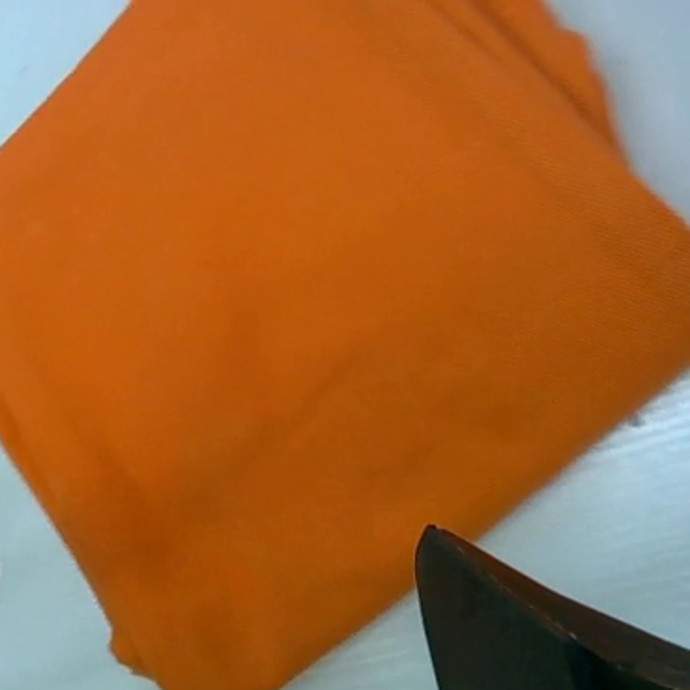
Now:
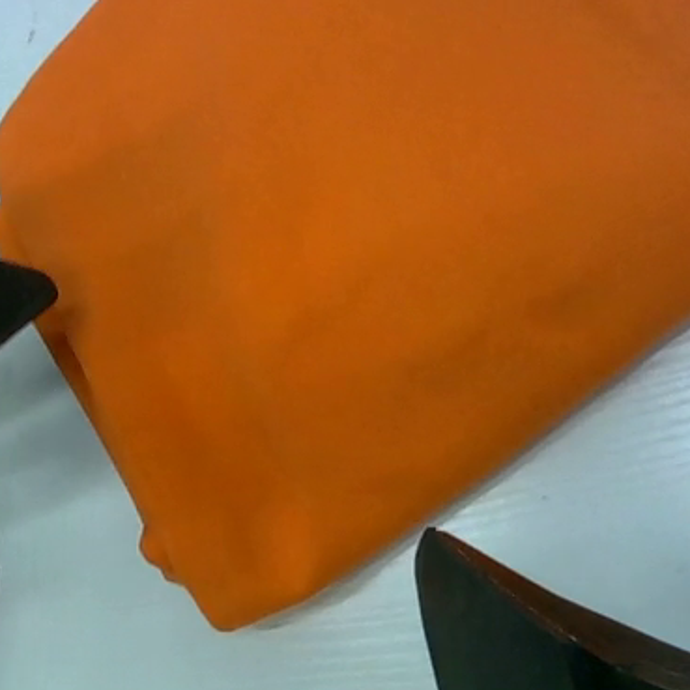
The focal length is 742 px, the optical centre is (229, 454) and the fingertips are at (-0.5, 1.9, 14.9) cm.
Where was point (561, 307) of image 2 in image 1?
[501, 420]
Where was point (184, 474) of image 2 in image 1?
[151, 575]
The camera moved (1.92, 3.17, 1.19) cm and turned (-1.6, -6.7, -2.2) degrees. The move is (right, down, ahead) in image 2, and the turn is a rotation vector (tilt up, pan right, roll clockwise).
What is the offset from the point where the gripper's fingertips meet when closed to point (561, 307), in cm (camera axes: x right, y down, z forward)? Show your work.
In image 1: (501, 420)
Lens distortion: small
Corrected for the turn = (501, 420) rotated by (1.6, 6.7, 2.2) degrees = (606, 410)
Shift in y = 410 - 307 = 103 px
Pixels from centre = 410 - 454 = -44 px
Depth = (focal length * move down - pixels from centre * move ahead) / shift = (742 * 3.17 - (-44) * 1.19) / 103 = (2352.14 - (-52.36)) / 103 = 2404.5 / 103 = 23.3 cm
Right of the camera = (x - centre x) * depth / focal length = (561 - 229) * 23.3 / 742 = 10.4 cm
Down from the camera = (y - centre y) * depth / focal length = (307 - 454) * 23.3 / 742 = -4.6 cm
From the fingertips = (right, down, depth) - fingertips = (10.4, -4.6, 23.3) - (-0.5, 1.9, 14.9) = (10.9, -6.5, 8.4) cm
Between the fingers? no
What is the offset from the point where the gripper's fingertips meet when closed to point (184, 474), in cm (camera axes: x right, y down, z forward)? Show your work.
In image 1: (151, 575)
Lens distortion: small
Corrected for the turn = (151, 575) rotated by (1.6, 6.7, 2.2) degrees = (234, 552)
Shift in y = 552 - 474 = 78 px
Pixels from centre = 552 - 454 = 98 px
Depth = (focal length * move down - pixels from centre * move ahead) / shift = (742 * 3.17 - 98 * 1.19) / 78 = (2352.14 - 116.62) / 78 = 2235.52 / 78 = 28.7 cm
Right of the camera = (x - centre x) * depth / focal length = (184 - 229) * 28.7 / 742 = -1.7 cm
Down from the camera = (y - centre y) * depth / focal length = (474 - 454) * 28.7 / 742 = 0.8 cm
From the fingertips = (right, down, depth) - fingertips = (-1.7, 0.8, 28.7) - (-0.5, 1.9, 14.9) = (-1.2, -1.1, 13.8) cm
Between the fingers? no
